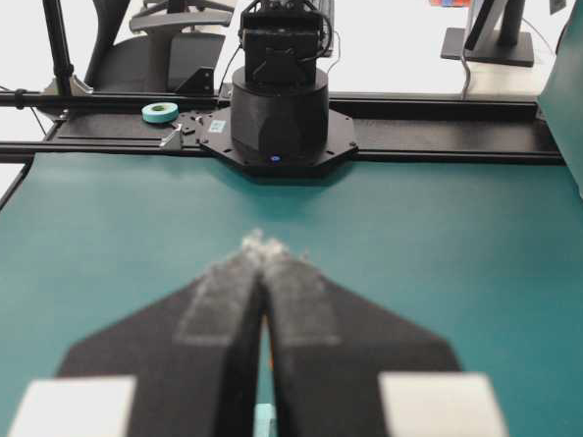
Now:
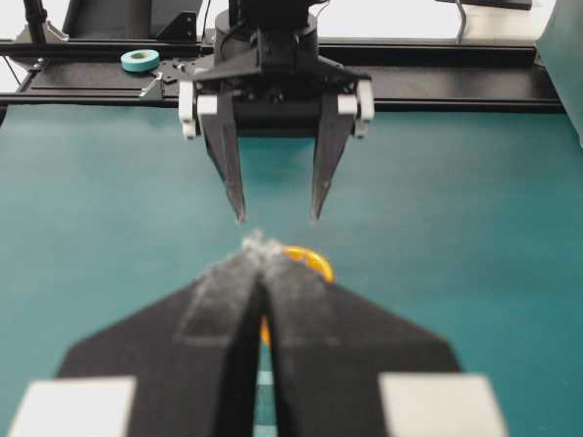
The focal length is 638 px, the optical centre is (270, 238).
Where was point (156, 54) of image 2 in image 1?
[175, 107]
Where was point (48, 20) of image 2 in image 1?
[74, 74]
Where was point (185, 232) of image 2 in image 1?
[202, 273]
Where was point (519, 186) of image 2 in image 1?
[522, 233]
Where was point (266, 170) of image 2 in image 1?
[279, 216]
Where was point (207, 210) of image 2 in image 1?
[223, 253]
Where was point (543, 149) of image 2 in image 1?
[545, 199]
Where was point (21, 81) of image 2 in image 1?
[47, 131]
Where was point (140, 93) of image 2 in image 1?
[161, 143]
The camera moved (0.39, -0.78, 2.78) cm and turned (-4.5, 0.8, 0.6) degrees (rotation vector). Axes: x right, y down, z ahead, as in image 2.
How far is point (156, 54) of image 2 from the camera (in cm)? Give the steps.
Match in image 1: (175, 107)
Lens distortion: small
Corrected for the turn = (175, 107) rotated by (4.5, -0.8, -0.6) degrees = (162, 55)
Shift in x = 162 - 156 = 6 px, too small to triangulate
Estimated depth ~ 79.5 cm
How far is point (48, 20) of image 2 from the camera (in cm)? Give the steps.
Match in image 1: (74, 74)
Lens distortion: small
Corrected for the turn = (74, 74) rotated by (4.5, -0.8, -0.6) degrees = (57, 21)
Shift in x = 57 - 48 = 9 px, too small to triangulate
Estimated depth ~ 81.8 cm
